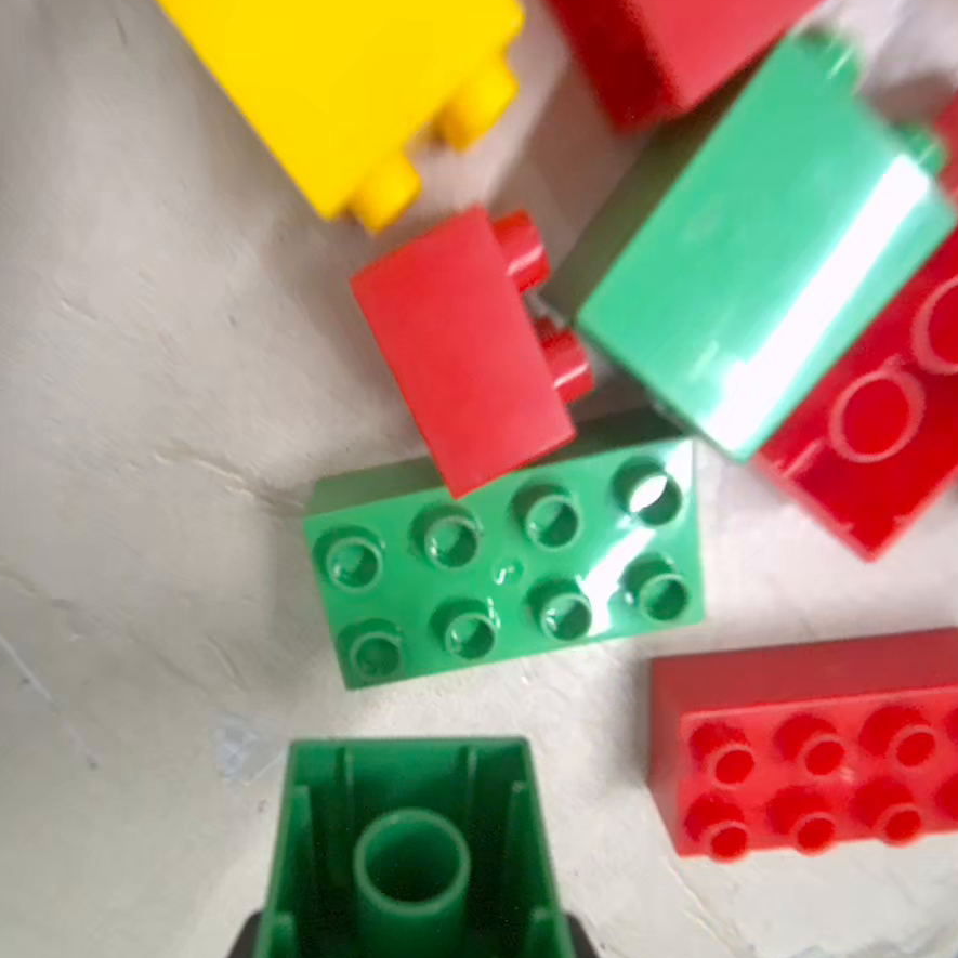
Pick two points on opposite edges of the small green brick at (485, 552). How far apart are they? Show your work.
Real span ≈ 6.3 cm
Edge pixels: (319, 586), (696, 511)
Span in the image = √((696 − 319)² + (586 − 511)²) = 384 px
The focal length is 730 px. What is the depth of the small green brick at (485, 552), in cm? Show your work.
Depth = focal length × real span / span in the image = 730 × 6.3 / 384 = 12.0 cm
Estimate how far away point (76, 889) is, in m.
0.169
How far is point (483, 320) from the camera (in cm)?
9.7
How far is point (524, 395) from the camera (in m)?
0.100
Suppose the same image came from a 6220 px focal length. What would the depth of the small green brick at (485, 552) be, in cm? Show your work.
Depth = focal length × real span / span in the image = 6220 × 6.3 / 384 = 102.0 cm
